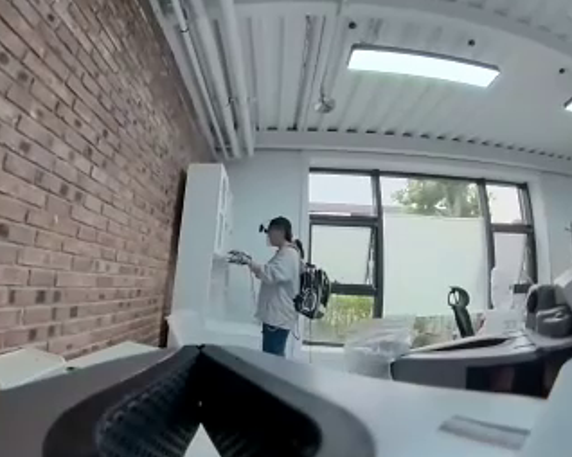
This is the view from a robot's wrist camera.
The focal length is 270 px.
depth at the surface at x=80, y=229 (m):
0.78
the surface at x=198, y=29 camera depth (m):
1.36
depth gap the surface at x=301, y=76 vs the surface at x=103, y=268 (m):
1.49
deeper of the surface at x=319, y=191 and the surface at x=125, y=335:
surface at x=319, y=191
the surface at x=418, y=268 z-depth (m):
3.77
